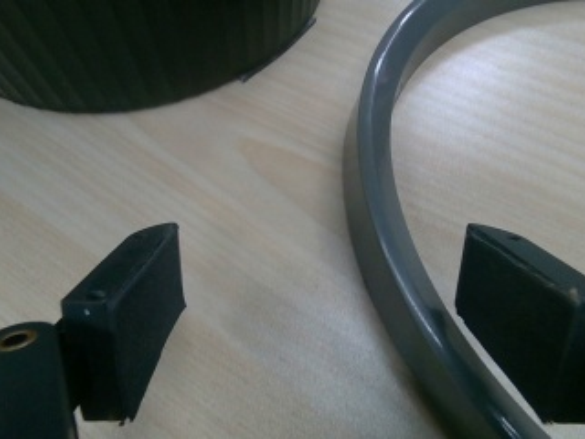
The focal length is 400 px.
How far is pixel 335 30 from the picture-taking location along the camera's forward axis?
185 mm

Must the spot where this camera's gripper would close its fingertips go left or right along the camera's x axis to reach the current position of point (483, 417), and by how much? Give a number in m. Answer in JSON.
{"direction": "right", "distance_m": 0.030}

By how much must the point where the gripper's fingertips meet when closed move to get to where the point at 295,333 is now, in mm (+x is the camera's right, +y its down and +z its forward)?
(-5, 27, 5)

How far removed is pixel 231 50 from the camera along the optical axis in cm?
15.4

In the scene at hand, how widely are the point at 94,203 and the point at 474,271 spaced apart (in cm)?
12.4

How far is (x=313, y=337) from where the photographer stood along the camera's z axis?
11.7 centimetres

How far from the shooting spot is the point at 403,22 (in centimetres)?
15.4

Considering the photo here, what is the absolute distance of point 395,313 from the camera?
0.106m

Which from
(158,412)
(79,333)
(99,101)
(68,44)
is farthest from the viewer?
(99,101)

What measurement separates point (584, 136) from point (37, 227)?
203 mm

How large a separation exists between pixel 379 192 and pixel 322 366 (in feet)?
0.170

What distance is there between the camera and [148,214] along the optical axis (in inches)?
5.43

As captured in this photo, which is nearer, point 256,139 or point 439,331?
point 439,331

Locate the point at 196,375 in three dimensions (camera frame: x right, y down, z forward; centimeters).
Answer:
(-2.7, 4.4, 11.2)

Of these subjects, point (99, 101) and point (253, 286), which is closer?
point (253, 286)

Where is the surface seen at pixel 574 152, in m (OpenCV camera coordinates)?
(0.105, -0.025, 0.149)

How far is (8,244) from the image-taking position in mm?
133

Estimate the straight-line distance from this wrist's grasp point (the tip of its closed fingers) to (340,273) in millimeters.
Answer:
20

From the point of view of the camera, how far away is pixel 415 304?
8.6 cm

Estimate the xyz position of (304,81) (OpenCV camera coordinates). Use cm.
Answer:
(0.5, -5.9, 16.9)

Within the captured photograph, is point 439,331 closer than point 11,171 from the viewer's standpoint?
Yes

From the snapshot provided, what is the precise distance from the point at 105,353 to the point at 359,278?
82 mm

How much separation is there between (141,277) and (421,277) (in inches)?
2.34

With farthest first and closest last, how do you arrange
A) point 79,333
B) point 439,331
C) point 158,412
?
point 158,412 > point 439,331 > point 79,333

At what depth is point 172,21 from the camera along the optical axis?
5.25 inches

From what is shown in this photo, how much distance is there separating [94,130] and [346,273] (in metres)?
0.114

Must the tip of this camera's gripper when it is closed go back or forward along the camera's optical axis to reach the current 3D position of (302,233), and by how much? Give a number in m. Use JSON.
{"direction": "forward", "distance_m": 0.021}
